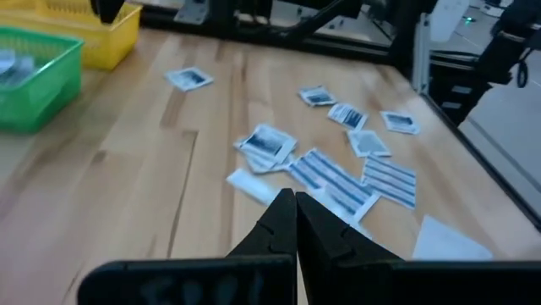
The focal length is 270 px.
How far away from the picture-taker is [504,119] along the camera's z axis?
219.1cm

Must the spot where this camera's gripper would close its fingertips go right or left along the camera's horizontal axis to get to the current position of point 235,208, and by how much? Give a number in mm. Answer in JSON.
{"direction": "left", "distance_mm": 43}

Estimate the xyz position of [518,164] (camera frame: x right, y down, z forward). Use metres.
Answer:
(1.601, 0.065, 1.765)

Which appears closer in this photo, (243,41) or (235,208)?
(235,208)

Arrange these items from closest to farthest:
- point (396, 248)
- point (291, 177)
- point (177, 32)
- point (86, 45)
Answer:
point (396, 248), point (291, 177), point (86, 45), point (177, 32)

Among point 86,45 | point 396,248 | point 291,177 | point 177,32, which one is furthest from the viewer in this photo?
point 177,32

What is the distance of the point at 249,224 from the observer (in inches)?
8.99

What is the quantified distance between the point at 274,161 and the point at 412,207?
14.8 cm

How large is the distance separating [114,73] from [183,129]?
14.7 cm

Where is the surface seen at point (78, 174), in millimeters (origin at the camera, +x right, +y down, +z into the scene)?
(-167, 17, 233)

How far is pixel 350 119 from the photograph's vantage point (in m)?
0.378

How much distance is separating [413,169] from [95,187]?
329 millimetres

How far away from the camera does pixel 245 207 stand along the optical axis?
240 millimetres

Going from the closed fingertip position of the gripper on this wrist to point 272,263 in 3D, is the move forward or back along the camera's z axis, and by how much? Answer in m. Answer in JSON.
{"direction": "back", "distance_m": 0.074}

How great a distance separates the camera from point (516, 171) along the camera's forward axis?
1.717 m

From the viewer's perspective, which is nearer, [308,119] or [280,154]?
[280,154]

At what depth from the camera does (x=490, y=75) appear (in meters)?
0.602

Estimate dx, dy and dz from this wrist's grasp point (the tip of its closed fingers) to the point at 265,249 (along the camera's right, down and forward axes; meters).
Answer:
(-0.012, 0.002, -0.048)

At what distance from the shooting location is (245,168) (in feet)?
0.904

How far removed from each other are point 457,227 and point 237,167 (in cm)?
22.6

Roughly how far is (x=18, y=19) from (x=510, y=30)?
81.9cm

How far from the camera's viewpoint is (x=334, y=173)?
29.4 cm

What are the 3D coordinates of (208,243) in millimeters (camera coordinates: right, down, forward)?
(-49, 68, 209)

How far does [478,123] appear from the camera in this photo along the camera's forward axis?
207.0cm

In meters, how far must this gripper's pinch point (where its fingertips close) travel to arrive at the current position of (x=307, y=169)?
0.181

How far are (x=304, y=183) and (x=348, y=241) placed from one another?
8.24 inches

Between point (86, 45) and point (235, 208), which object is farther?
point (86, 45)
